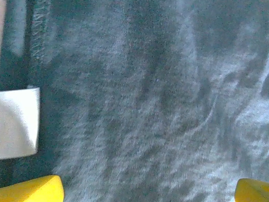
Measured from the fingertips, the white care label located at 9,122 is 7.4 cm away.
